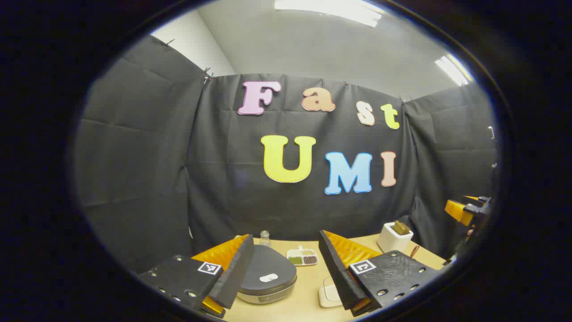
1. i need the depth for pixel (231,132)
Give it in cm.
Approximately 90.8 centimetres
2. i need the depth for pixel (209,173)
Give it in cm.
Approximately 86.0 centimetres
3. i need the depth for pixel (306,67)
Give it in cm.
Approximately 221.6 centimetres
